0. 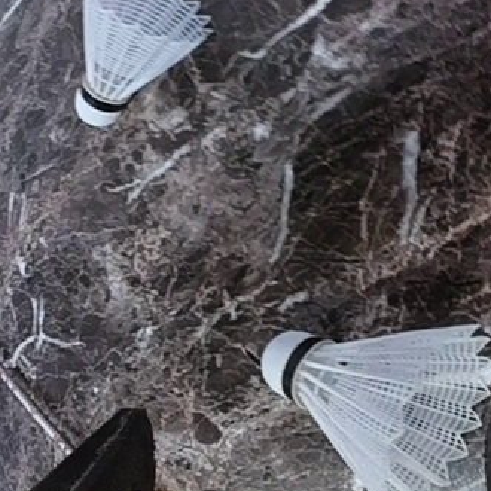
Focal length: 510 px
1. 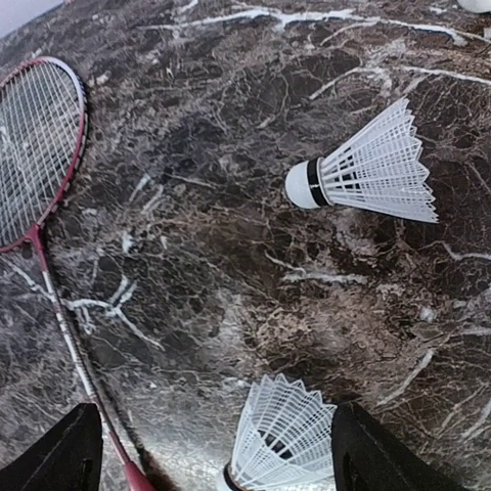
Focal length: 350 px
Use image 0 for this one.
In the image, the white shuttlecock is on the left.
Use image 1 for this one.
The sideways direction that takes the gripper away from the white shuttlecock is left.
